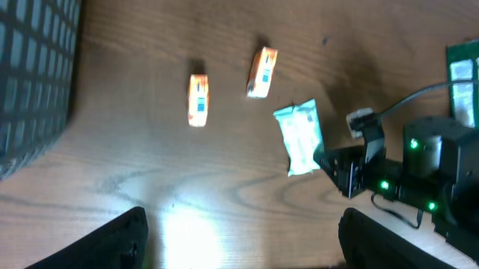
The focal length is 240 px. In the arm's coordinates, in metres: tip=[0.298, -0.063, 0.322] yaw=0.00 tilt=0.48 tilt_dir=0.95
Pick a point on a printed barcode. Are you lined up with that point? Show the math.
Printed barcode: at (266, 72)
Going straight down, the gripper lands at: (183, 139)
Gap right in the image ≈ 0.126 m
Gap up in the image ≈ 0.111 m
Image right, in the arm's axes = (cos(yaw), sin(yaw)) = (cos(0.00), sin(0.00)) = (1.000, 0.000)
Image up, in the arm's axes = (-sin(yaw), cos(yaw)) = (0.000, 1.000)
Move = gap right × image right + gap up × image up = 0.126 × (1.000, 0.000) + 0.111 × (0.000, 1.000) = (0.126, 0.111) m
New position = tip + move = (0.298, -0.063) + (0.126, 0.111) = (0.424, 0.048) m
Length of the move = √(0.126² + 0.111²) = 0.168 m
Lined up (within 0.02 m)? 0.168 ≥ 0.02, so no
